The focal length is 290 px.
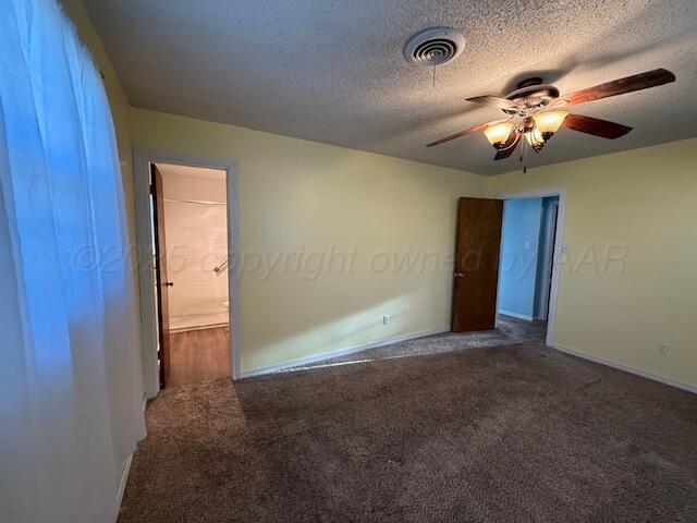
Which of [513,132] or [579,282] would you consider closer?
[513,132]

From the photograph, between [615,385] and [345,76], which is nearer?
[345,76]

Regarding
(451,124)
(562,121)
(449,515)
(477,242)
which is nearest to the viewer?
(449,515)

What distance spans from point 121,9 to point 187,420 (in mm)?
2487

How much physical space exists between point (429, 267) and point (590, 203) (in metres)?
2.00

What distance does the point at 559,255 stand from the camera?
367 cm

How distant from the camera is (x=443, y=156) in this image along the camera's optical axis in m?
3.44

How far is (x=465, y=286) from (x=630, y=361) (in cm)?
187

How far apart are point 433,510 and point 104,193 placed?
2.15 metres

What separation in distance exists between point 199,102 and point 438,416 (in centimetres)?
302

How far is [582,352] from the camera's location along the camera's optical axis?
3457 millimetres

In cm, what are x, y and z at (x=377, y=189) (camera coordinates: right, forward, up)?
(35, 345, 87)

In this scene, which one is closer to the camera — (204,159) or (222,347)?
(204,159)

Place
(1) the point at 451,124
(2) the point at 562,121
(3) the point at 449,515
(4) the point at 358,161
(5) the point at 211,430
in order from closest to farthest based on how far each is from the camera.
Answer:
(3) the point at 449,515, (2) the point at 562,121, (5) the point at 211,430, (1) the point at 451,124, (4) the point at 358,161

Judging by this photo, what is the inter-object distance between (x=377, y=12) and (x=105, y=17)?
1.25 meters

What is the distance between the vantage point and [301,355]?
3127 millimetres

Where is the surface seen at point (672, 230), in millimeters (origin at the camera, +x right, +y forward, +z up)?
(3194, 2818, 306)

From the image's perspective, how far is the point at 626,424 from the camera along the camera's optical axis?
219 cm

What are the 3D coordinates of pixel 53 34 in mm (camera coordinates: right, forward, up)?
(-862, 836, 664)

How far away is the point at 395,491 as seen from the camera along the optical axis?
5.21 feet

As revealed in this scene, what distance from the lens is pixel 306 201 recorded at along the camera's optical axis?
9.81 feet

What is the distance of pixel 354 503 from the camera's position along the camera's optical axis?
1.51 metres

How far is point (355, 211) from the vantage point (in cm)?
332
